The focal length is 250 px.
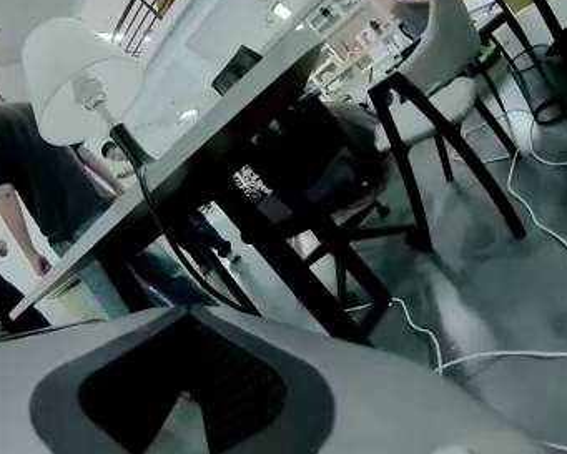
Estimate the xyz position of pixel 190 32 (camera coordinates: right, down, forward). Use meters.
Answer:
(-1.051, -2.536, 2.508)

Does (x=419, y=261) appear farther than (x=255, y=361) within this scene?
Yes

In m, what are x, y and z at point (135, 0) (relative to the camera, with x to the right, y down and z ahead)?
(-1.967, -3.411, 2.366)

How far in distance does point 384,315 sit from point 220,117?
2.946 feet

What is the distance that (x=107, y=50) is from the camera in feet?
0.798

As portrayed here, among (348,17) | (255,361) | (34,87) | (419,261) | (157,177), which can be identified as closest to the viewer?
(255,361)

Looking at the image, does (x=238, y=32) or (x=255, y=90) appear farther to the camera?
(x=238, y=32)

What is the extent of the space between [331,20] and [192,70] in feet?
6.530

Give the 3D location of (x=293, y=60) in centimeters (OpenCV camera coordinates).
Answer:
(1.2, -9.9, 13.6)

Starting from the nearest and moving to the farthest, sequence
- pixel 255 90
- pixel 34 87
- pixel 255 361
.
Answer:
pixel 255 361
pixel 255 90
pixel 34 87

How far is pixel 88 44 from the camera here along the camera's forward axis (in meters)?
0.228

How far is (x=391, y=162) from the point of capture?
1733 millimetres

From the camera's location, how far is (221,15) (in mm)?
2629

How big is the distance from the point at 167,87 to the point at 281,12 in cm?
226.8

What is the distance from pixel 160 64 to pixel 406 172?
3.588 metres

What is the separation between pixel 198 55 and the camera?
117.43 inches

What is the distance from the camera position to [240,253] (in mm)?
2215

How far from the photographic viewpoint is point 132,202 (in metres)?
0.183

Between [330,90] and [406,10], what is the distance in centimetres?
199.6

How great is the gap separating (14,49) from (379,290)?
245.37 inches

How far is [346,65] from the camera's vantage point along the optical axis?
2.748 meters

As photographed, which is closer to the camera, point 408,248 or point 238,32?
point 408,248

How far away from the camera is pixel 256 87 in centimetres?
14.4
